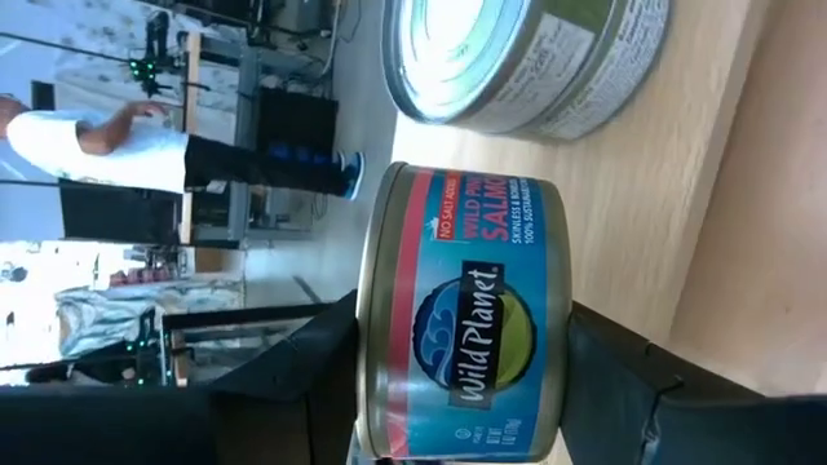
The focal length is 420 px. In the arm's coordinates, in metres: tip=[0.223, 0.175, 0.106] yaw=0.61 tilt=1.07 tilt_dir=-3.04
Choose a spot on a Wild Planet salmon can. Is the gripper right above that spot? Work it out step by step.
Wild Planet salmon can: at (467, 317)
Where the gripper would land: (617, 299)
Offset right in the image ≈ 0.024 m, after correcting for the viewing angle (in raw pixels, the point is left of the landing spot)
Offset up in the image ≈ 0.001 m
Image right, in the arm's axes = (cos(yaw), sin(yaw)) = (cos(0.61), sin(0.61)) = (0.820, 0.573)
Image up, in the arm's axes = (-sin(yaw), cos(yaw)) = (-0.573, 0.820)
Move = offset right × image right + offset up × image up = 0.024 × (0.820, 0.573) + 0.001 × (-0.573, 0.820) = (0.019, 0.015) m
Target = tip + move = (0.223, 0.175) + (0.019, 0.015) = (0.242, 0.190) m
Distance to move = √(0.019² + 0.015²) = 0.024 m
Lined up (within 0.02 m)? 0.024 ≥ 0.02, so no
